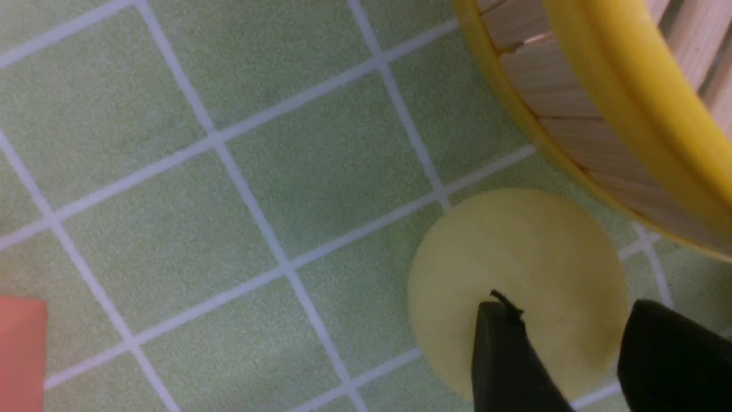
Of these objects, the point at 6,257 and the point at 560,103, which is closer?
the point at 560,103

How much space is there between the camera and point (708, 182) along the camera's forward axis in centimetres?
8.5

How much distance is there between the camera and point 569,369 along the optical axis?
0.391 feet

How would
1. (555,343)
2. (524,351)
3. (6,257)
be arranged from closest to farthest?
(524,351) → (555,343) → (6,257)

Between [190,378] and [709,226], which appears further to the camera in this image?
[190,378]

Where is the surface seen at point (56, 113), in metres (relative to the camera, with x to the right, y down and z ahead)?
(-0.081, -0.026, 0.135)

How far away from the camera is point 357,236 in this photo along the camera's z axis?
5.75 inches

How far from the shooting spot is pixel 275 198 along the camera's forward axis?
143mm

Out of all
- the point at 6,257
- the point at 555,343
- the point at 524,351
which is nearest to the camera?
the point at 524,351

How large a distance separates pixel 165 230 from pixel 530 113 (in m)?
0.10

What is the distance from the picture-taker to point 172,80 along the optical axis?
0.14 m

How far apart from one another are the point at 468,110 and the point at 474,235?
3.7cm

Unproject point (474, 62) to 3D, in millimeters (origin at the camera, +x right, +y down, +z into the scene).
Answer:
(28, -41, 140)

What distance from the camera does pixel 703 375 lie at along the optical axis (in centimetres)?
9.0

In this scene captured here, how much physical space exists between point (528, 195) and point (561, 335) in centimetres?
3.4

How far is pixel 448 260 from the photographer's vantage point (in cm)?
12.8

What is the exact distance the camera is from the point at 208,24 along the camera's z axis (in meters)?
0.13

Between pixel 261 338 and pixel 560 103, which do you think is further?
pixel 261 338

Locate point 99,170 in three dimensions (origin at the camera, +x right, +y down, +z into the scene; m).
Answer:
(-0.072, -0.011, 0.138)

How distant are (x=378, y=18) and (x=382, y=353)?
0.309 ft

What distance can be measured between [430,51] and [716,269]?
0.11 meters

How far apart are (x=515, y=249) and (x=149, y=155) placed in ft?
0.32

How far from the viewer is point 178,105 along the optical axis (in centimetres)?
13.7
